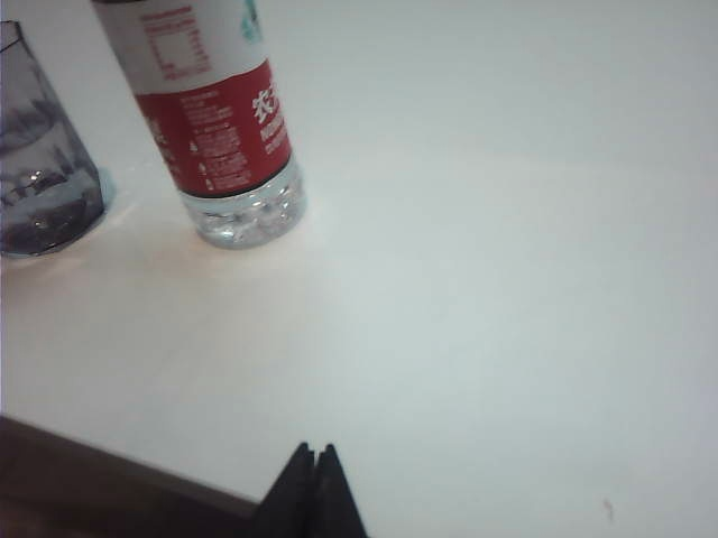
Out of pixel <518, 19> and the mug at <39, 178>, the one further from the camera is pixel <518, 19>.
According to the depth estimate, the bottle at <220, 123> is 0.199 meters from the camera.
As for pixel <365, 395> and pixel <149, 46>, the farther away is pixel <365, 395>.
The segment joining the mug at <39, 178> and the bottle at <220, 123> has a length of 0.136 meters.
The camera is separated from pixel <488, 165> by 0.295 meters.
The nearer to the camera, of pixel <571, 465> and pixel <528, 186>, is pixel <571, 465>.
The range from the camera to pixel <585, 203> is 0.261 meters.
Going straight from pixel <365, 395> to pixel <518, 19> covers 0.366 meters.
